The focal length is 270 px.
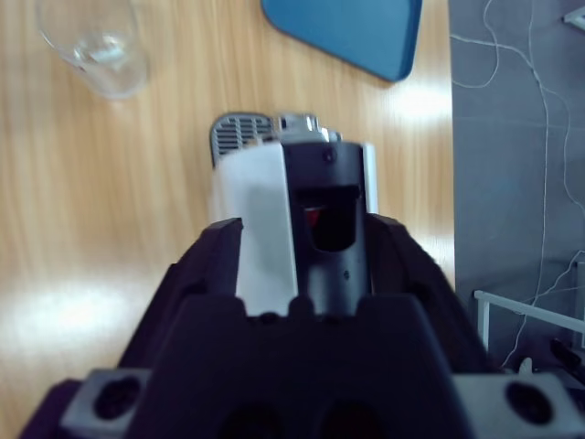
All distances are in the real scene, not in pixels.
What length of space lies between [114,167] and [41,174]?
65 mm

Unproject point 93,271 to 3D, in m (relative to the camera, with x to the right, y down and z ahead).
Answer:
(-0.221, 0.041, 0.288)

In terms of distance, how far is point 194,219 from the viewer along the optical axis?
0.322 metres

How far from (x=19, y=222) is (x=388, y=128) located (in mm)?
464

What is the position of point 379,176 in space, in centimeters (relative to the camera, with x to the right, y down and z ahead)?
(12.2, -8.7, 41.7)

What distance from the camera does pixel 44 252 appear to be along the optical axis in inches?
10.63

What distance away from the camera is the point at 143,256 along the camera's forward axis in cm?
30.5

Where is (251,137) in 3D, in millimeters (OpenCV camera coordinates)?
(-57, -113, 321)

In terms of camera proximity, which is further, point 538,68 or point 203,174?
point 538,68

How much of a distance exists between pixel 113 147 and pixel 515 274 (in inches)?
87.60

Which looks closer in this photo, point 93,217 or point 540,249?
point 93,217

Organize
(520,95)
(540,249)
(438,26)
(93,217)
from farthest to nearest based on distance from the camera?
(540,249) → (520,95) → (438,26) → (93,217)

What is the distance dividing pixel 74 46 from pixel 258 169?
11.18 inches

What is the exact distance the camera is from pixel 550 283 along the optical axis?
195.3 cm

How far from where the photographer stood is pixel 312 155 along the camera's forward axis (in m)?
0.141

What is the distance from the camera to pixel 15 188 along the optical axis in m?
0.256

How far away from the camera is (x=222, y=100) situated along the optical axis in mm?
322

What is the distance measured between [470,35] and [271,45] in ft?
5.622

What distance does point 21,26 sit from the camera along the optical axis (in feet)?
0.797

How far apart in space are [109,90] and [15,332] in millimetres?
266

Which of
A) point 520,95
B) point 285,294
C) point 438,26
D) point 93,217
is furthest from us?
point 520,95

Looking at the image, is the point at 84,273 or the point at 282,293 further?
the point at 84,273

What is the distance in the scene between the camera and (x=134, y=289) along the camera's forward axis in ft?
1.001
